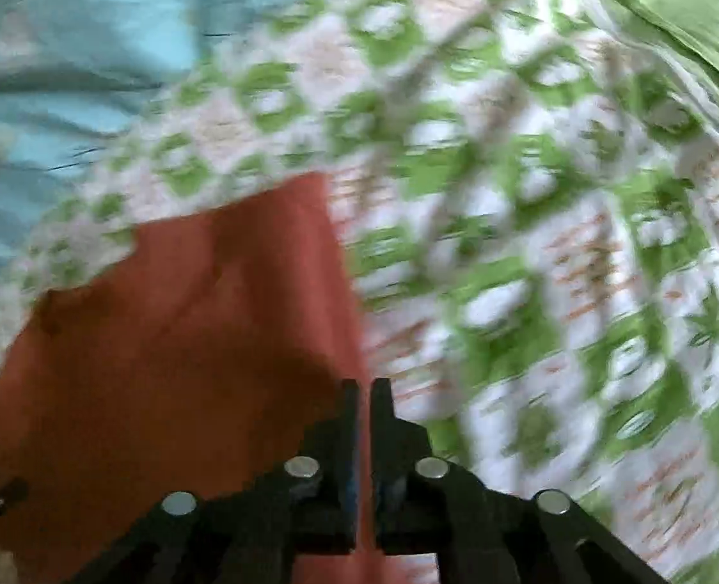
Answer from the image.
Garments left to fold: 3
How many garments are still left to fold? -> 3 garments
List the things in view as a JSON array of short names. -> ["reddish-brown cloth", "green and white patterned fabric", "light blue fabric", "black gripper"]
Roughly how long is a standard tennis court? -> A standard tennis court is about 23.8 metres (78 feet) long.
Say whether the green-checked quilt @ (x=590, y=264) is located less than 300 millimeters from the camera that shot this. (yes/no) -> Yes
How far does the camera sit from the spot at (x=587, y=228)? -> 136 millimeters
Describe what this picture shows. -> A black gripper is held over a reddish-brown piece of cloth lying on a crumpled green and white patterned fabric, with some light blue fabric in the top left corner.
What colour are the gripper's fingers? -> Black
